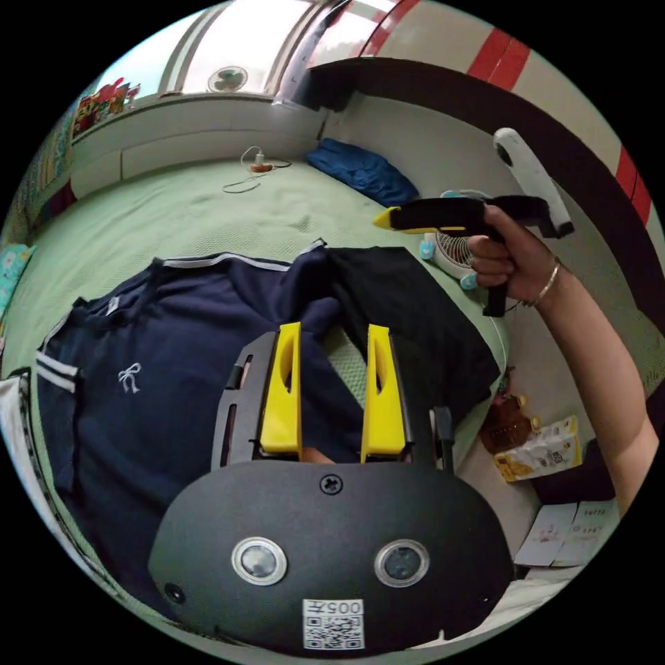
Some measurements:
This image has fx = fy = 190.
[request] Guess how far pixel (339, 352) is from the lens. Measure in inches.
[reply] 11.1 in
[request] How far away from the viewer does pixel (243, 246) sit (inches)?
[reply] 13.8 in
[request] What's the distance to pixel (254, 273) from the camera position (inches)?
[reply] 11.5 in
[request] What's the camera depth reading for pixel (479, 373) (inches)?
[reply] 12.6 in
